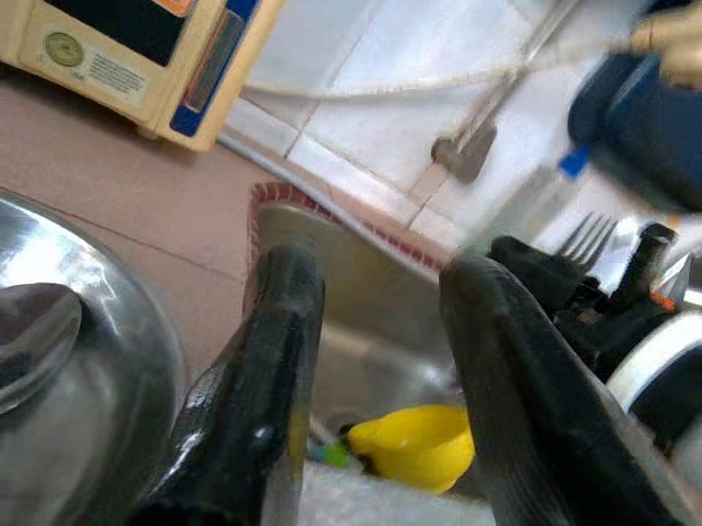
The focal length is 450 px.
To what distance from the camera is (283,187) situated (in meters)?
0.430

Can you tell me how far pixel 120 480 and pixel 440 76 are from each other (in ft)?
1.573

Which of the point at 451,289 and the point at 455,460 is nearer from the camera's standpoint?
the point at 451,289

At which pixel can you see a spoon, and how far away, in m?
(33,334), 0.150 m

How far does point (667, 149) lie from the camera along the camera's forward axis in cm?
51.7

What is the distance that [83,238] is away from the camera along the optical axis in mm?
172

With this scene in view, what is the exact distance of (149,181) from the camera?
0.290 m

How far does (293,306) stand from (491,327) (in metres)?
0.033

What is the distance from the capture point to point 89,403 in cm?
15.4

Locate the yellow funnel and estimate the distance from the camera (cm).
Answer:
[417,444], 40.6 cm

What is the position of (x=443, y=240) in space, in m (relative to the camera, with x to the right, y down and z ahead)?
(0.123, -0.031, 0.621)

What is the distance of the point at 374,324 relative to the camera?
0.552 meters

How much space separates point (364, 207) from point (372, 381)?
21.2cm

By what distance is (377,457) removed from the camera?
416 millimetres

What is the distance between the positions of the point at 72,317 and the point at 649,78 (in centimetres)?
58.0

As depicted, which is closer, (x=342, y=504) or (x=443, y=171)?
(x=342, y=504)

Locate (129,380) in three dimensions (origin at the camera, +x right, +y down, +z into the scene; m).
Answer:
(-0.082, 0.043, 0.158)

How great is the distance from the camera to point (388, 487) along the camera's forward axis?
161 mm

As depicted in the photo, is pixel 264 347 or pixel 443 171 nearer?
pixel 264 347
